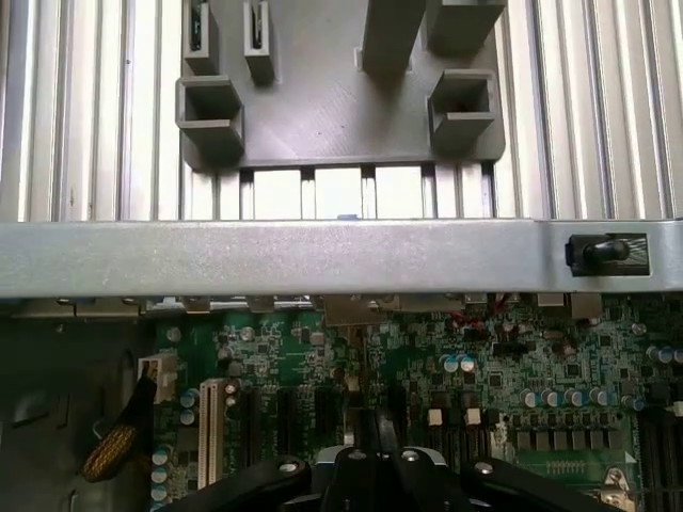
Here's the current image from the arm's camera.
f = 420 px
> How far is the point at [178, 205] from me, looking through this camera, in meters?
0.267 meters.
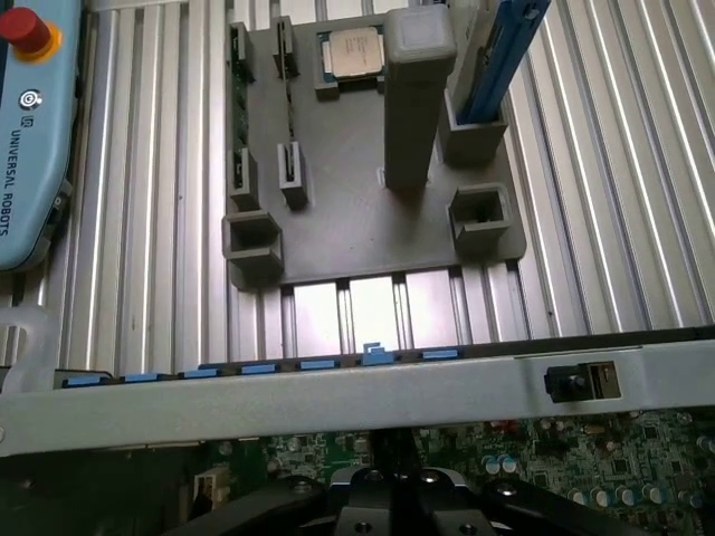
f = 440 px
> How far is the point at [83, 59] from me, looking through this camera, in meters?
0.366 meters.
